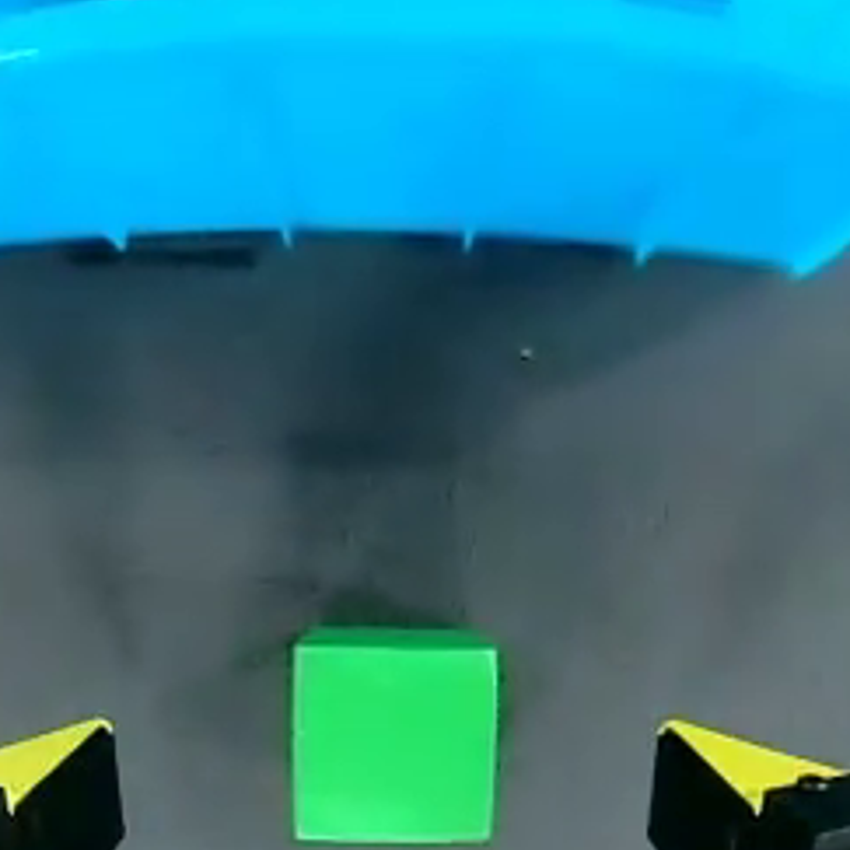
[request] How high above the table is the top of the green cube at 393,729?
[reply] 28 mm.
